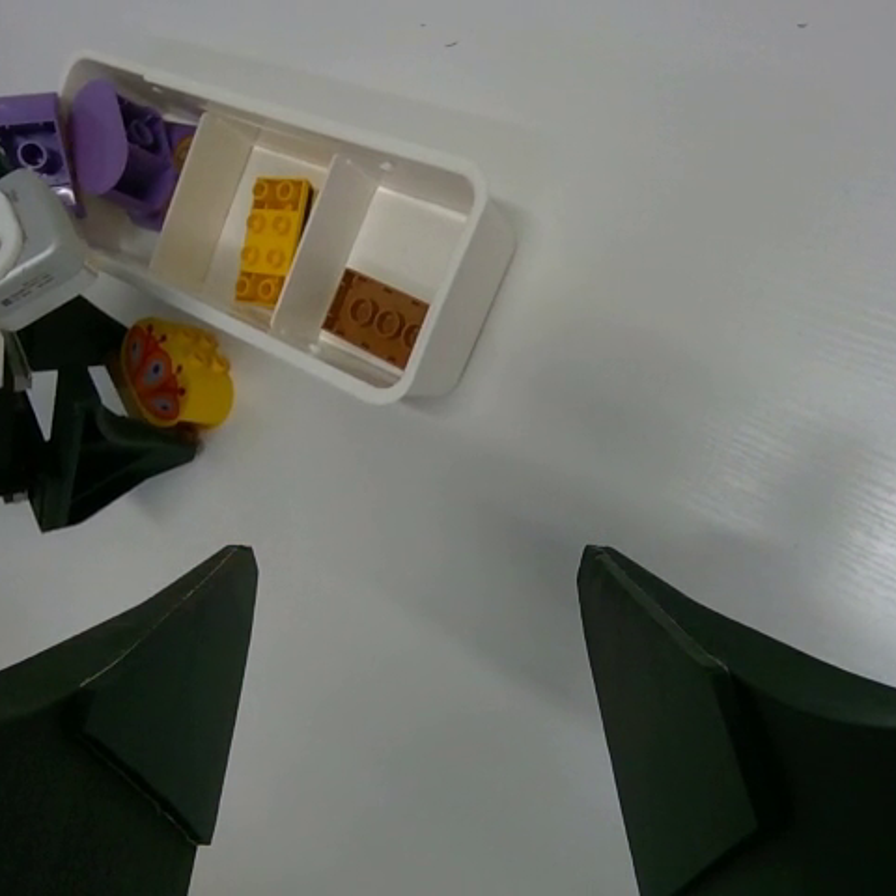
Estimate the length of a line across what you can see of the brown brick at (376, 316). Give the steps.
Real size ≈ 3.2 cm
Edges: (361, 351), (390, 288)
Size in the image = √((390 - 361)² + (351 - 288)²) = 69 px
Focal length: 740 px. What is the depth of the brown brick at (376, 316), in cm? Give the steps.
Depth = focal length × real size / size in the image = 740 × 3.2 / 69 = 34.3 cm
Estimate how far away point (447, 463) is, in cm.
33.7
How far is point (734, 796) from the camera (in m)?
0.077
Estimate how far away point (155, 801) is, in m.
0.093
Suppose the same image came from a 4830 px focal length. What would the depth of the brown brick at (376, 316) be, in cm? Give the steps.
Depth = focal length × real size / size in the image = 4830 × 3.2 / 69 = 224.0 cm
